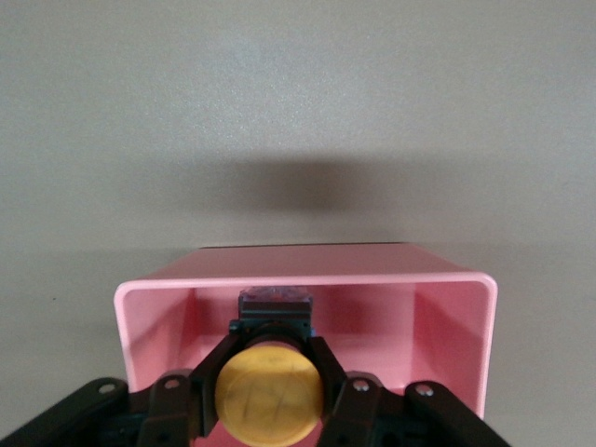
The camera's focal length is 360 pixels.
What distance is the yellow button near (270, 396) from the camera at? Report lengths in cm. Round it. Answer: 12
So how far away from us is the point at (63, 223) in this picture? Report lengths in cm. Round it. Answer: 20
Is the point at (286, 385) nearer the camera than the point at (84, 219), or is it the reverse? Answer: point at (286, 385)
How far is it from the yellow button near (270, 396) over to the point at (84, 219)? Report lengths in cm. Round it. Answer: 15
how far away is the point at (286, 385) from the point at (63, 223)
Report lengths in cm. Round it. Answer: 16
What's the distance to the point at (261, 235) from the camera position? Report lengths in cm. Round it. Answer: 20
